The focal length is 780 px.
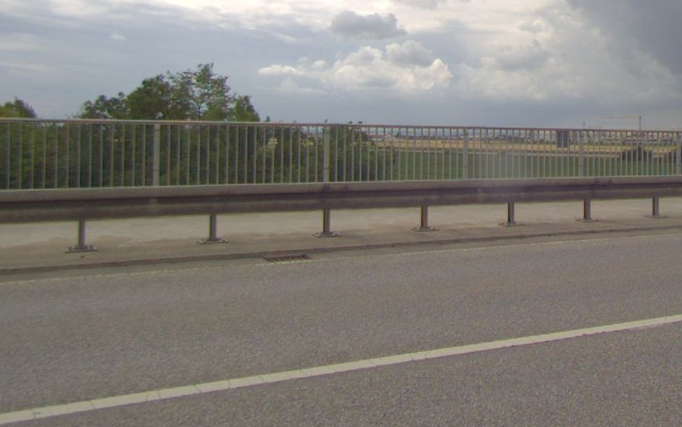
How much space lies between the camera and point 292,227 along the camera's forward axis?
992 cm

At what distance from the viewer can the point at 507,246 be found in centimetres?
875

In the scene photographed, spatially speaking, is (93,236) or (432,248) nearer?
(432,248)

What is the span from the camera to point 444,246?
345 inches

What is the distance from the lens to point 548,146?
14.1 metres

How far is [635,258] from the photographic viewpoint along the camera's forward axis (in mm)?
7953

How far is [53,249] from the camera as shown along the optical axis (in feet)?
28.1

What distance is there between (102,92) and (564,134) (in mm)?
39412

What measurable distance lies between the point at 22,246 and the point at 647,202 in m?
9.03

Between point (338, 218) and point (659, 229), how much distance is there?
14.1ft

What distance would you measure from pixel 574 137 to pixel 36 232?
9.03 metres

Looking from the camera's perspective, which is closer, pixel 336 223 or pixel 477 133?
pixel 336 223

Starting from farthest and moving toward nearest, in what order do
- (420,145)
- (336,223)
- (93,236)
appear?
1. (420,145)
2. (336,223)
3. (93,236)

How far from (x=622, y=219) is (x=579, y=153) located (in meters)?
3.81

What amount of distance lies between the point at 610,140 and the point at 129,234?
919cm

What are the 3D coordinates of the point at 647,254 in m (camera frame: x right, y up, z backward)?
(3.26, -0.46, -8.05)

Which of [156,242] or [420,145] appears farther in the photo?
[420,145]

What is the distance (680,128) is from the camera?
15.2m

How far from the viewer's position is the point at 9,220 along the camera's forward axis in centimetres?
1052

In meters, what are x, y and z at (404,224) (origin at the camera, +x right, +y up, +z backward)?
(0.82, -0.13, -10.13)

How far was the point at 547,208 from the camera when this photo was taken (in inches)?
463

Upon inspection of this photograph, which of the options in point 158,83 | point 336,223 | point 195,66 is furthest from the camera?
point 195,66

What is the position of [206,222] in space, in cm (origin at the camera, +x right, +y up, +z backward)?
(-162, -8, -1032)
